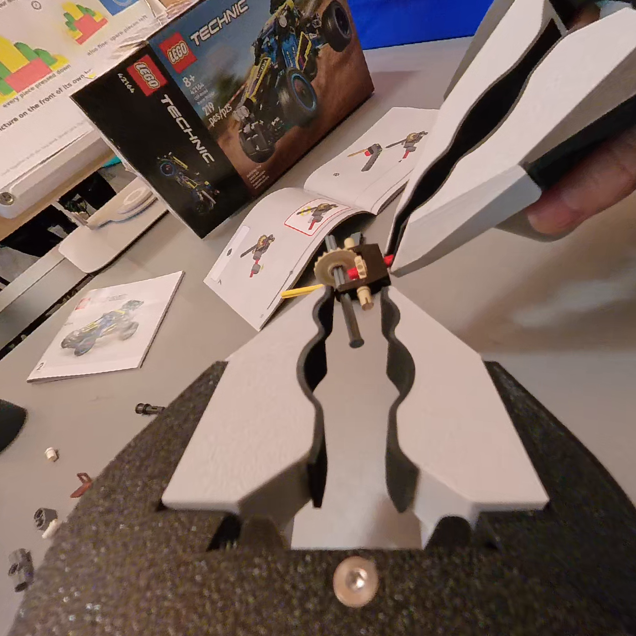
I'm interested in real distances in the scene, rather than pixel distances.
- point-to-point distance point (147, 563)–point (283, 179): 38.1 centimetres.
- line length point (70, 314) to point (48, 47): 24.3 centimetres.
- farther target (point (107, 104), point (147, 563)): Point (107, 104).
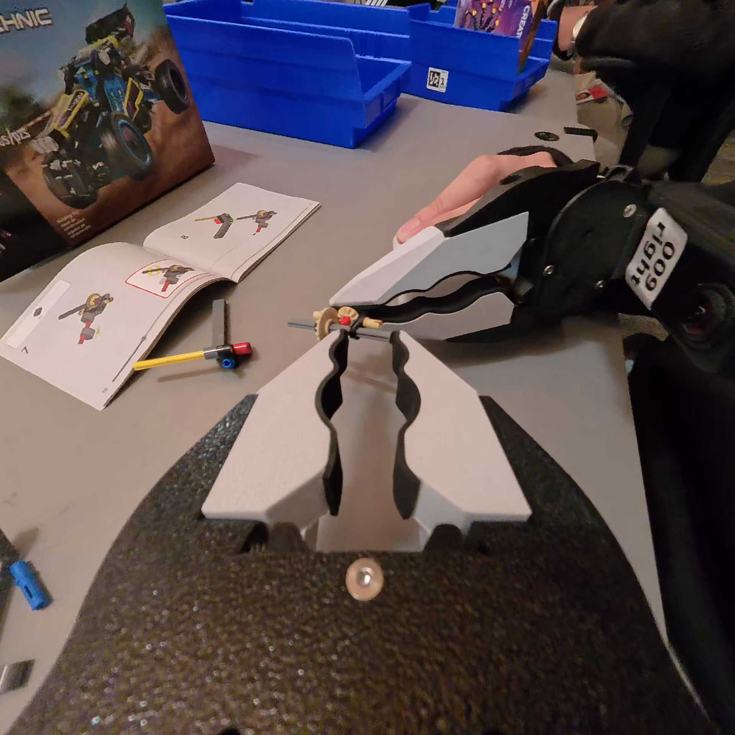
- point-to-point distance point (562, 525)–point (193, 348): 22.4 centimetres.
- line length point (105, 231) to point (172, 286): 14.5 centimetres.
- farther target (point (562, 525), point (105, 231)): Point (105, 231).
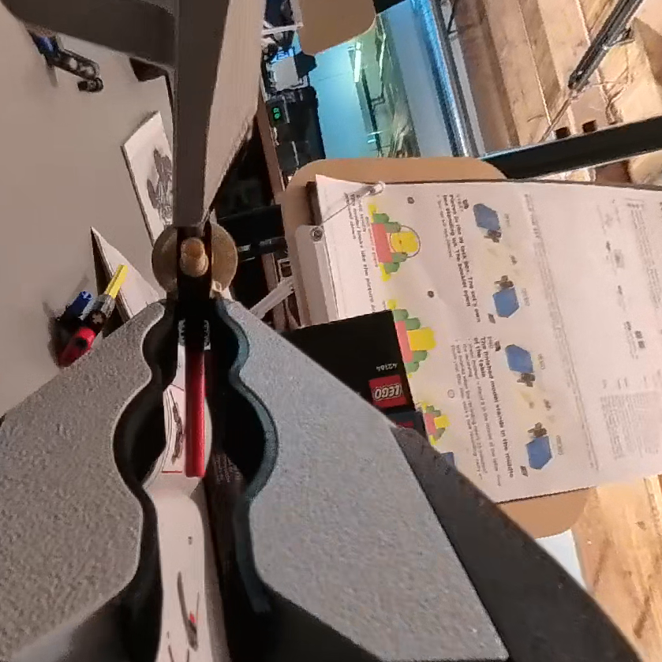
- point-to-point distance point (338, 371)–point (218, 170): 30.7 centimetres.
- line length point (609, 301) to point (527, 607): 64.5 centimetres.
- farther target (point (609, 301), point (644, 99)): Point (644, 99).
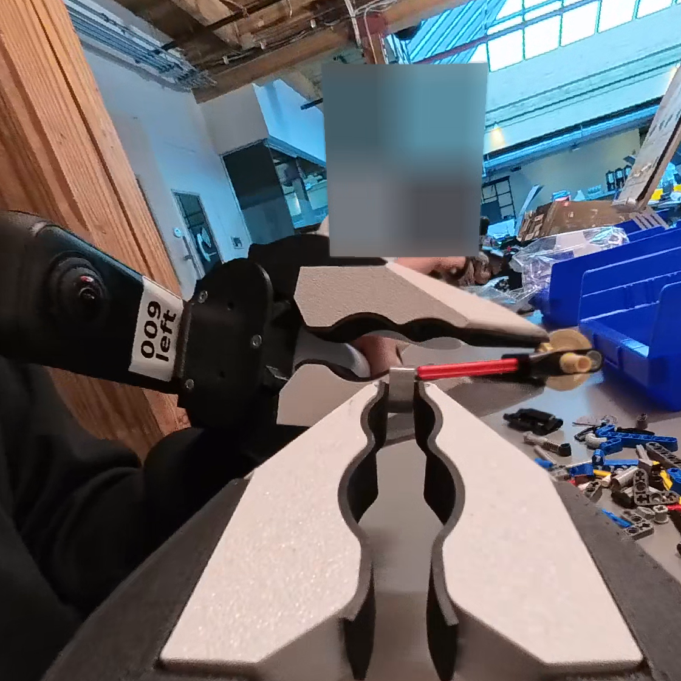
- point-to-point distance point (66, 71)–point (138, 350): 78.0 centimetres.
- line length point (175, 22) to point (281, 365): 570.1 centimetres.
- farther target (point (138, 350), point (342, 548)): Point (138, 350).
